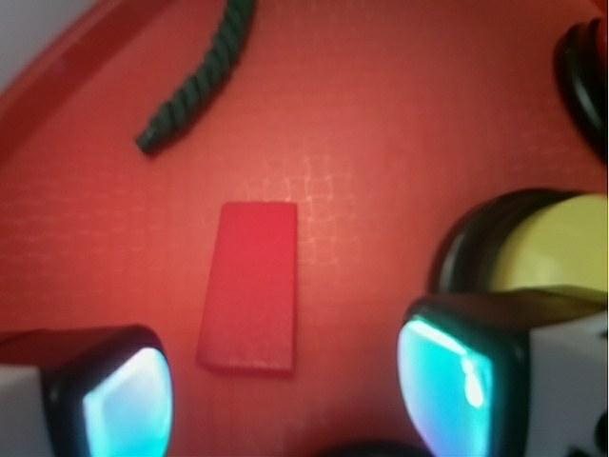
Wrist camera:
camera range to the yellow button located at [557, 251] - 8.6 centimetres
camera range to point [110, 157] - 13.4 centimetres
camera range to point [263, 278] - 11.1 centimetres
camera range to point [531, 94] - 13.1 centimetres
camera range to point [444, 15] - 14.0 centimetres
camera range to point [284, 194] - 12.8 centimetres
